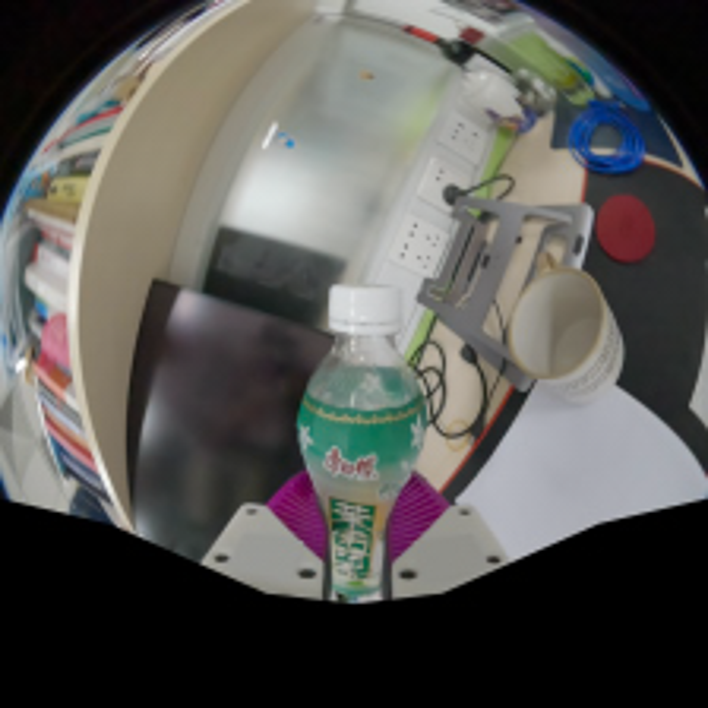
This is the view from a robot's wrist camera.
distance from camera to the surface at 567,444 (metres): 0.181
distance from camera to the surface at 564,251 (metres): 0.222
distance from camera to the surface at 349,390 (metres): 0.092
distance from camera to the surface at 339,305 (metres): 0.096
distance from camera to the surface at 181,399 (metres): 0.344
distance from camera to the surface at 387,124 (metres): 0.340
